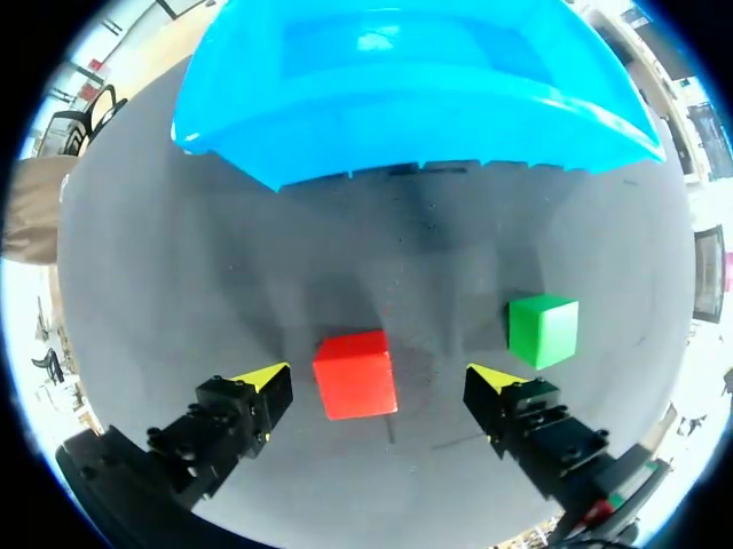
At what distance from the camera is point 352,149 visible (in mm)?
78

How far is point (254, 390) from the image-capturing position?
7.1cm

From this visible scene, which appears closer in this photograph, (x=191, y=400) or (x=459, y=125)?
(x=459, y=125)

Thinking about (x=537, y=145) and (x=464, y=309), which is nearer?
(x=537, y=145)

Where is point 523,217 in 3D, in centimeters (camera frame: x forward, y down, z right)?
(11.2, -3.4, 8.0)

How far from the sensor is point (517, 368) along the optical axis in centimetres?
11.8

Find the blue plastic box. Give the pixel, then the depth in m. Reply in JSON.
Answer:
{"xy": [412, 96], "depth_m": 0.046}

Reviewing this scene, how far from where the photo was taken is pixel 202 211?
10.7 centimetres

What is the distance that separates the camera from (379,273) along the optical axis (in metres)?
0.11

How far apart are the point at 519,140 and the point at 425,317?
9.3 cm

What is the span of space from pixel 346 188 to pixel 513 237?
9.0cm

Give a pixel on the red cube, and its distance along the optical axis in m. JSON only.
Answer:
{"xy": [356, 373], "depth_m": 0.088}

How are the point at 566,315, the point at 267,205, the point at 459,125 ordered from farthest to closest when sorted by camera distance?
1. the point at 267,205
2. the point at 566,315
3. the point at 459,125

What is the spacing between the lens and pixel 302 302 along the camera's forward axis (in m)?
0.11

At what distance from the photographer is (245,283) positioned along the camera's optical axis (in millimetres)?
111

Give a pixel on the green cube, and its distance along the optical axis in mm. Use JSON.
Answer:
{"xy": [544, 329], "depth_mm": 88}

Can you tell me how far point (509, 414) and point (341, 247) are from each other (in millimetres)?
96

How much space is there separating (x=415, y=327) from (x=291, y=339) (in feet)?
0.20

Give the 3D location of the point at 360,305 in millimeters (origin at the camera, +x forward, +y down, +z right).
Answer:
(113, 12, -8)

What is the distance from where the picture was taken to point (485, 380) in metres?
0.08
